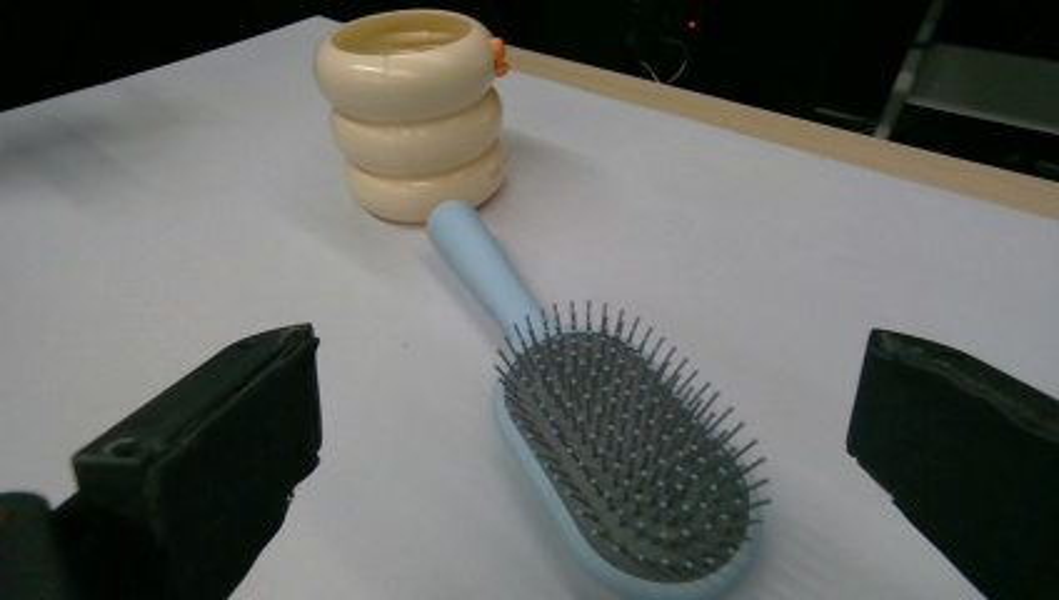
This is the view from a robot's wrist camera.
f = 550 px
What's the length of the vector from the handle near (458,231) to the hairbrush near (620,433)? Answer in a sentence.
It's about 5.6 inches.
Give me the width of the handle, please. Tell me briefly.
Somewhere near 0.9 inches.
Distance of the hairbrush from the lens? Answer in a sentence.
That's 7.6 inches.
